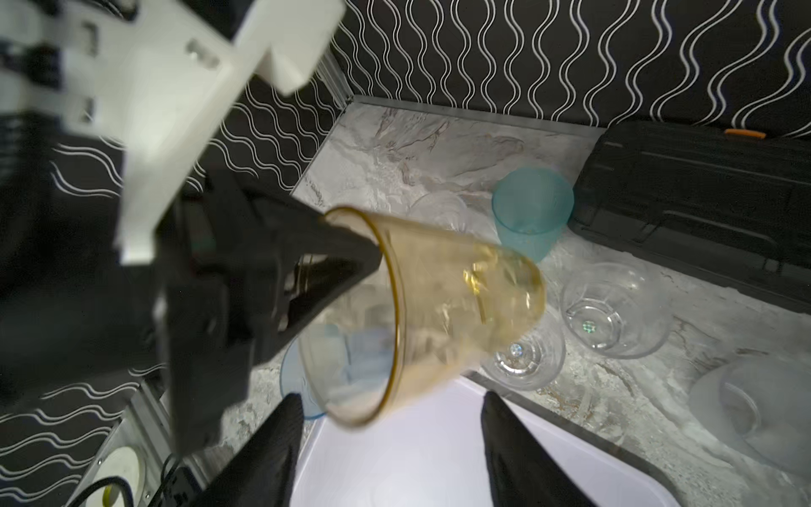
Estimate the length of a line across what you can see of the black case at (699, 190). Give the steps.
True size ≈ 15.5 cm
Opposite edges: (688, 274), (708, 128)
Apparent size = sqrt((708 - 688)^2 + (274 - 128)^2) = 147 px
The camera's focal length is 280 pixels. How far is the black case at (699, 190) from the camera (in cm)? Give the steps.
Depth = focal length * true size / apparent size = 280 * 15.5 / 147 = 29.5 cm
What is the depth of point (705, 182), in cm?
29.9
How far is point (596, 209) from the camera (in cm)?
32.8
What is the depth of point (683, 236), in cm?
28.8
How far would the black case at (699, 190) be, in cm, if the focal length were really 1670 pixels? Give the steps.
Depth = focal length * true size / apparent size = 1670 * 15.5 / 147 = 176.1 cm
